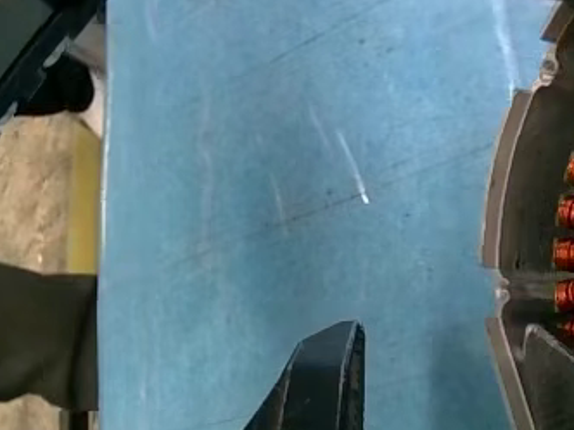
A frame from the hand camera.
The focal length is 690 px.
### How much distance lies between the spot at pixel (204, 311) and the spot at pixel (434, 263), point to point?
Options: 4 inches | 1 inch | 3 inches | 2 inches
3 inches

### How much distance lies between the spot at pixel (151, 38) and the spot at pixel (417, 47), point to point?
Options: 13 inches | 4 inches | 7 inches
4 inches

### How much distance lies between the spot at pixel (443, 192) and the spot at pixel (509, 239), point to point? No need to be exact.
2 inches

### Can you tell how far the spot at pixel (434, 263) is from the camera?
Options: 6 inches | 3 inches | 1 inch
6 inches

